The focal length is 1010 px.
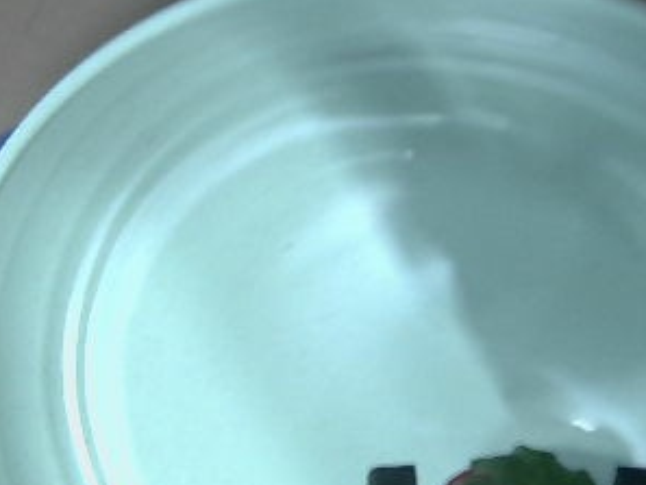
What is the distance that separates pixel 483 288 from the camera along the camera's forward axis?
0.647 ft

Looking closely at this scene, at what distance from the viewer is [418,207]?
0.195 meters

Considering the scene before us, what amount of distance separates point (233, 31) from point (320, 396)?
0.079 meters

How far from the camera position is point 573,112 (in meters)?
0.177

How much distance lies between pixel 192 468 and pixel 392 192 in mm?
78

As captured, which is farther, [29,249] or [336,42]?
[29,249]

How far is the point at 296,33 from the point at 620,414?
0.321 feet

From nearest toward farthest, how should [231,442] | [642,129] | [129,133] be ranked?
[642,129] → [129,133] → [231,442]

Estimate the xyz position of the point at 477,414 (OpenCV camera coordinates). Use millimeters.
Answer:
(32, 35, 206)

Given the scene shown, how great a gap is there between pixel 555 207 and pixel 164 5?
3.36 inches

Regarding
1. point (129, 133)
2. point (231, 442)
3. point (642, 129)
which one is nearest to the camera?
point (642, 129)

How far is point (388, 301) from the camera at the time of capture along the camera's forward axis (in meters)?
0.203

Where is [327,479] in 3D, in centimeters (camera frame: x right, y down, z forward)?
(0.1, 5.1, 21.8)

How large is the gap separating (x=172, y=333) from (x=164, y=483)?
0.036m

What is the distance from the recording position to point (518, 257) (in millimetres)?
193

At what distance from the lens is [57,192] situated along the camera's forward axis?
19.7 cm

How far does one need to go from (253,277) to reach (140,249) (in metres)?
0.024

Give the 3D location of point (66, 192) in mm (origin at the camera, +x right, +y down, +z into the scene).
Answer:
(-49, -10, 198)

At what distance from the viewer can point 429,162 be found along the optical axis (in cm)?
19.1

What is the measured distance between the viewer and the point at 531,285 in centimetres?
19.5

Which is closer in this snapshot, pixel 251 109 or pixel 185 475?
pixel 251 109

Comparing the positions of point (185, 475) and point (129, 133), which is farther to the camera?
point (185, 475)

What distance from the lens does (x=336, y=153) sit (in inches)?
7.68
